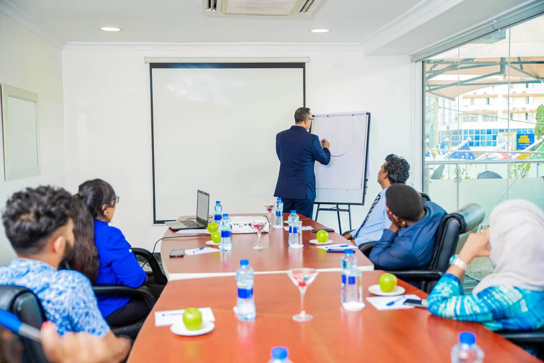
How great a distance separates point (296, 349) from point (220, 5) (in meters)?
3.26

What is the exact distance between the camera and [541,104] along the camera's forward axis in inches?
151

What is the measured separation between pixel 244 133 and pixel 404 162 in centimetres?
281

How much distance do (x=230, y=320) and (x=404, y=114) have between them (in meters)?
4.92

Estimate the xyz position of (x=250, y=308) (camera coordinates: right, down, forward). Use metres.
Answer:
(-0.08, 0.47, 1.72)

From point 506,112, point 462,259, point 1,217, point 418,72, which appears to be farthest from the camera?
point 418,72

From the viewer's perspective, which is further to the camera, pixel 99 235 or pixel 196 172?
pixel 196 172

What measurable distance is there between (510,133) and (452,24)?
1.16 metres

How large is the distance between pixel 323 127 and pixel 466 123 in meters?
1.71

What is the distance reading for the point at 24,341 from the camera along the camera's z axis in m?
1.28

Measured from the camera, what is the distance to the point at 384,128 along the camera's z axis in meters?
6.03

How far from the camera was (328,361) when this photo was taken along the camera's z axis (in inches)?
53.3

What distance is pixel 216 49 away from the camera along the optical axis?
229 inches

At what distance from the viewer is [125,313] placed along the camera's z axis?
2426mm

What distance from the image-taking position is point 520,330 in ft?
5.53

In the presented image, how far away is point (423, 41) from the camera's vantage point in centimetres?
516

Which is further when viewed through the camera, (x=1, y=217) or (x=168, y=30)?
(x=168, y=30)

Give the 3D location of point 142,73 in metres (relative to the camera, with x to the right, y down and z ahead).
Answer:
(-1.60, -1.34, 5.78)

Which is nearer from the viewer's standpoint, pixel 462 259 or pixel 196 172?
pixel 462 259

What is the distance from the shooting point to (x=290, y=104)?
19.5 feet

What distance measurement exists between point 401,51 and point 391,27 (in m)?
0.81

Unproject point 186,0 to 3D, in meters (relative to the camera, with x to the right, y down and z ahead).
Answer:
(-0.73, -1.55, 3.99)

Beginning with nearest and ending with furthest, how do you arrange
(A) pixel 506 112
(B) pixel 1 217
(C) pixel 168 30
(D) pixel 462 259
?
(B) pixel 1 217, (D) pixel 462 259, (A) pixel 506 112, (C) pixel 168 30
